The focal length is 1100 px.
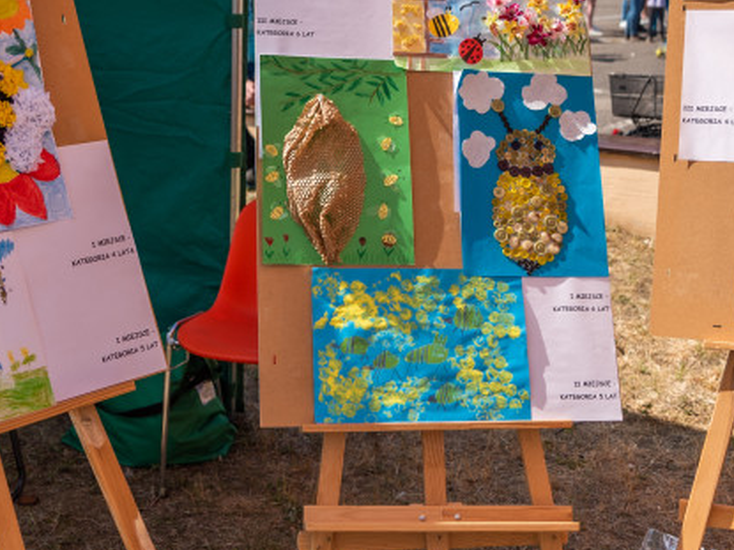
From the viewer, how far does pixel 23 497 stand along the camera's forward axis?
316cm

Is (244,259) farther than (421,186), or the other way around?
(244,259)

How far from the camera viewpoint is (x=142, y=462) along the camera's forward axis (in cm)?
334

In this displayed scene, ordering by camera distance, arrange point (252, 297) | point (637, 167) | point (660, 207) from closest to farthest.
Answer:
1. point (660, 207)
2. point (252, 297)
3. point (637, 167)

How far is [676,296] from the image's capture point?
7.48 feet

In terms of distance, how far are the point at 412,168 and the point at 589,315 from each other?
17.8 inches

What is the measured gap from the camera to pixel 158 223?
3.62m

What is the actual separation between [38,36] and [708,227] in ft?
4.51

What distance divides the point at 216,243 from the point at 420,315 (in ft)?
5.08

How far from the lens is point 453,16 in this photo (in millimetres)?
2212

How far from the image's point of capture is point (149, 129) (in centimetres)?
358

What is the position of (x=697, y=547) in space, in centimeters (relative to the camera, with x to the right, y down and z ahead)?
(66, 54, 227)

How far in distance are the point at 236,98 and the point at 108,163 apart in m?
1.42

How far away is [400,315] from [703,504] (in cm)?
72

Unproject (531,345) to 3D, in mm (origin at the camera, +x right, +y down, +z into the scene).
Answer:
(319, 135, 2179)

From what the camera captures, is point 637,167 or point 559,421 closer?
point 559,421

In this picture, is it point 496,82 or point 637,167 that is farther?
point 637,167

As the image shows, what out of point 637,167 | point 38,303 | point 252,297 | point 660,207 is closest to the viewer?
point 38,303

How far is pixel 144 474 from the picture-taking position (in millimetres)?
3320

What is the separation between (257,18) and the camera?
215cm

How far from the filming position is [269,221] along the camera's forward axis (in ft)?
7.02

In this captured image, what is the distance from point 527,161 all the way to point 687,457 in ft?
5.34

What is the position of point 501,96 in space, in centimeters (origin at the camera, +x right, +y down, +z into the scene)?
(27, -36, 220)
